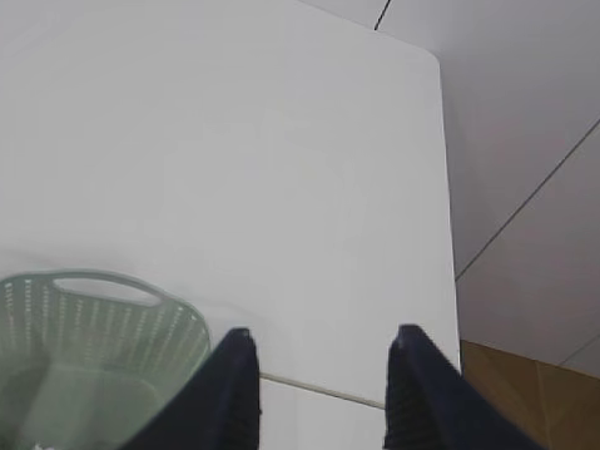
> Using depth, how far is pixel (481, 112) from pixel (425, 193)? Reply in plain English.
Approximately 34.5 centimetres.
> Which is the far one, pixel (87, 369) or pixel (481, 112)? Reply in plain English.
Pixel (481, 112) lies farther out.
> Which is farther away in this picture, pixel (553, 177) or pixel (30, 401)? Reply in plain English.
I think pixel (553, 177).
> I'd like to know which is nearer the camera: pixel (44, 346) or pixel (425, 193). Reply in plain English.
It looks like pixel (44, 346) is nearer.
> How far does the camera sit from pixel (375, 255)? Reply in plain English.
It's about 63.2 centimetres away.
